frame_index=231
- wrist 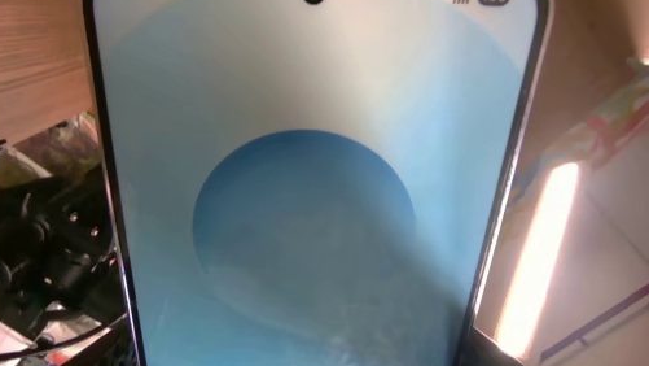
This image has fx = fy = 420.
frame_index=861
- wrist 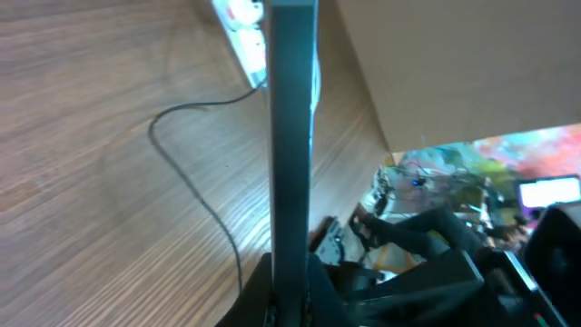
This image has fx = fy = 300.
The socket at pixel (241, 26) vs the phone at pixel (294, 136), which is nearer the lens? Depth-wise, of the socket at pixel (241, 26) and the phone at pixel (294, 136), the nearer is the phone.
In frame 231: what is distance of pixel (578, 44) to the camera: The picture puts pixel (578, 44) at a depth of 84.4 cm.
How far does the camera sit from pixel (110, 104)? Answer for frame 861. The camera depth at pixel (110, 104) is 35.5 cm.
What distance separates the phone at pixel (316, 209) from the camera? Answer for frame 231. The distance from the camera to the phone at pixel (316, 209) is 7.6 cm.
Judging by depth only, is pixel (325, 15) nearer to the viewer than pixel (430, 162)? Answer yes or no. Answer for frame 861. Yes
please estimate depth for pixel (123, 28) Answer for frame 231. Looking through the camera, pixel (123, 28) is about 6.4 cm away.
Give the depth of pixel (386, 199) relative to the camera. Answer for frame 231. Along the camera's viewing axis, pixel (386, 199) is 7.5 cm out.
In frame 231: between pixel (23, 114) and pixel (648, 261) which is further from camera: Between pixel (23, 114) and pixel (648, 261), the more distant from the lens is pixel (648, 261).
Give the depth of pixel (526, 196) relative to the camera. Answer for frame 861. Relative to the camera, pixel (526, 196) sits at a depth of 200.9 cm.
